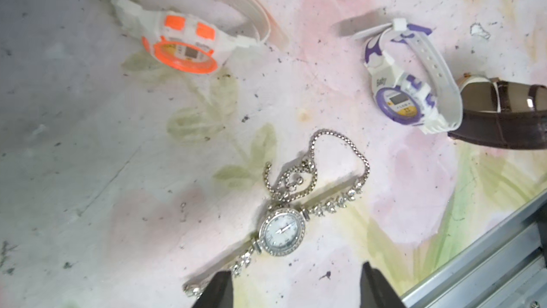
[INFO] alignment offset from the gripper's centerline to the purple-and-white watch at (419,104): right 6.1 centimeters; up 3.1 centimeters
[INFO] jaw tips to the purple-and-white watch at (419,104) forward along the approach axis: 7.1 centimeters
